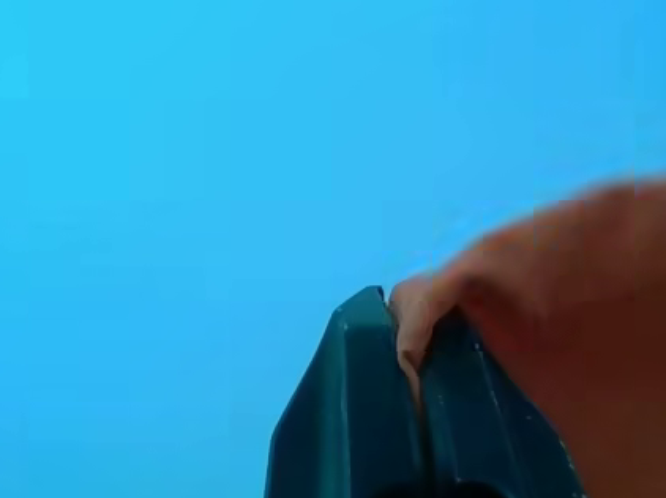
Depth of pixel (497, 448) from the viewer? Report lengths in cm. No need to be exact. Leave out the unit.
6
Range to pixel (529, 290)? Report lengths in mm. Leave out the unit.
77
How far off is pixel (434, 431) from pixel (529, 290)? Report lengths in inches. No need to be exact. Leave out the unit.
1
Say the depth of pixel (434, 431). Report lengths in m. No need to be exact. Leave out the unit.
0.07
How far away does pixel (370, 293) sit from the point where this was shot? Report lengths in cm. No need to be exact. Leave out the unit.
8
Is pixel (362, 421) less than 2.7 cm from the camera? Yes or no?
No
